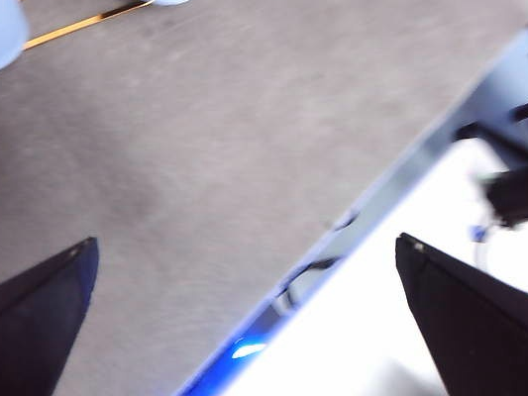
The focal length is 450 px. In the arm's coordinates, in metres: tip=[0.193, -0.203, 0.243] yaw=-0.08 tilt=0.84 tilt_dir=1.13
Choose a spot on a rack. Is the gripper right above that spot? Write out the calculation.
Rack: at (92, 20)
Going straight down, the gripper lands at: (129, 316)
Gap right in the image ≈ -0.059 m
Gap up in the image ≈ 0.245 m
Image right, in the arm's axes = (cos(yaw), sin(yaw)) = (cos(-0.08), sin(-0.08)) = (0.997, -0.080)
Image up, in the arm's axes = (-sin(yaw), cos(yaw)) = (0.080, 0.997)
Move = gap right × image right + gap up × image up = -0.059 × (0.997, -0.080) + 0.245 × (0.080, 0.997) = (-0.039, 0.249) m
Goal = tip + move = (0.193, -0.203) + (-0.039, 0.249) = (0.154, 0.046) m
Distance to move = √((-0.039)² + 0.249²) = 0.252 m
Lined up (within 0.02 m)? 0.252 ≥ 0.02, so no
